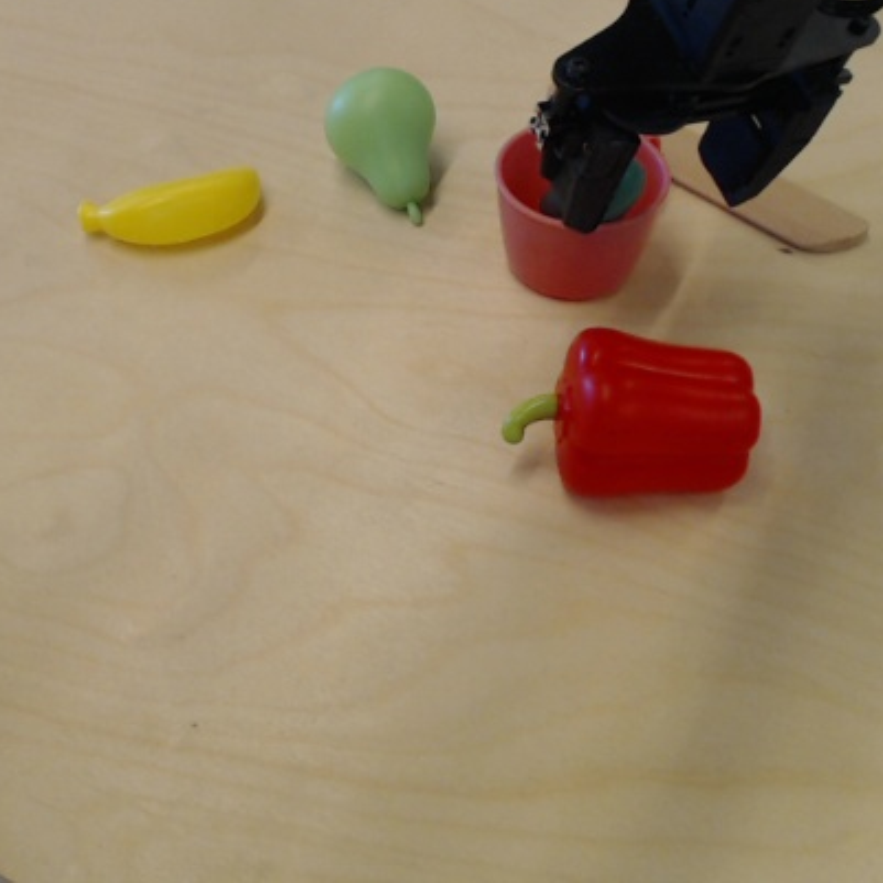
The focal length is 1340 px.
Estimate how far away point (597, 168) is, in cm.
38.2
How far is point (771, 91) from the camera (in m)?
0.394
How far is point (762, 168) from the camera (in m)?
0.414
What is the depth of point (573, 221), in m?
0.408
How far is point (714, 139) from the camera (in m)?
0.434
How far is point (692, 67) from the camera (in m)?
0.365
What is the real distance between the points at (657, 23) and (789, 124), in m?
0.054
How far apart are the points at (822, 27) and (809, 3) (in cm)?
3.8
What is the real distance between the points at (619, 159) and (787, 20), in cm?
5.7
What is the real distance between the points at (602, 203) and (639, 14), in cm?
5.7
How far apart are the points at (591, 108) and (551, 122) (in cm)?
1.2
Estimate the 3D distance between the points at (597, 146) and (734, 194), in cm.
8.0
